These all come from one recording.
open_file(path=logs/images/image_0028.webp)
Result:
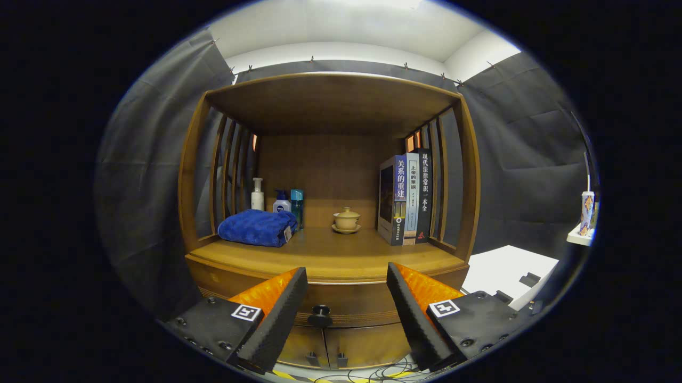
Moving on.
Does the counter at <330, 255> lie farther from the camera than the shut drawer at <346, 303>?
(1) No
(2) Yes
(2)
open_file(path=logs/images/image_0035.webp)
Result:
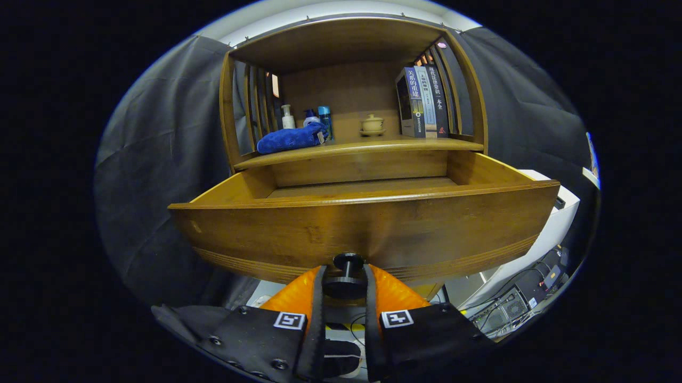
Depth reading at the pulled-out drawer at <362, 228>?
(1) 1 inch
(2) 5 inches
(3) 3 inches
(2)
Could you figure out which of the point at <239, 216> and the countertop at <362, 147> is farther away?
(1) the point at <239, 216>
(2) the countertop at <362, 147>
(2)
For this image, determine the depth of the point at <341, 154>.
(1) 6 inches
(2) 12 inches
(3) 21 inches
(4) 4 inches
(2)
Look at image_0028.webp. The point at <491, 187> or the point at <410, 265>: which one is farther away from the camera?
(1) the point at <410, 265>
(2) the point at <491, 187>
(2)
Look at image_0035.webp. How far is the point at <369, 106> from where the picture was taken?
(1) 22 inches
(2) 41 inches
(1)
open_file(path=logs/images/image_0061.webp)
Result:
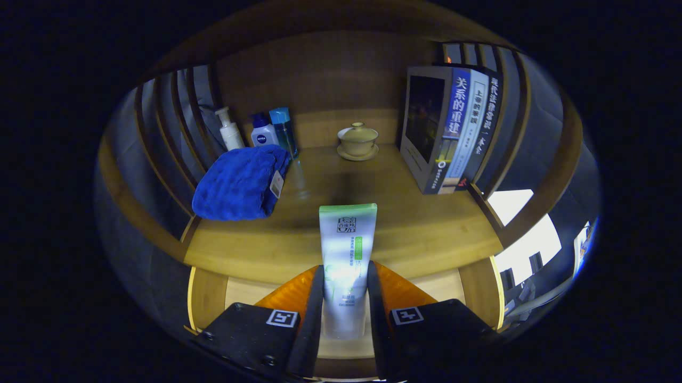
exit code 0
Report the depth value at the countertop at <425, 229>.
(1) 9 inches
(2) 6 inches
(1)
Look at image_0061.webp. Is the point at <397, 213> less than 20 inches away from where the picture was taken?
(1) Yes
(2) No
(1)
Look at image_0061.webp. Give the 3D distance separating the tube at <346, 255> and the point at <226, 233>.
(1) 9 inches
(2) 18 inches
(1)
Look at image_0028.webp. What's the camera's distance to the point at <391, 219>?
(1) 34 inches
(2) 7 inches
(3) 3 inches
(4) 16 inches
(4)
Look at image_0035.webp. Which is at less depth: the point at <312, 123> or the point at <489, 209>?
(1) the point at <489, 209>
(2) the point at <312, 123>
(1)
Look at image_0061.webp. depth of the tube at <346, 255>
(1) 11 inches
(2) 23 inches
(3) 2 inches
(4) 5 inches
(4)
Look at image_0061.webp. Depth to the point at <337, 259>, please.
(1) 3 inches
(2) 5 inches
(2)
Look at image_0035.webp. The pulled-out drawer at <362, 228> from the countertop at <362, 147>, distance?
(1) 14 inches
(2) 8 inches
(2)
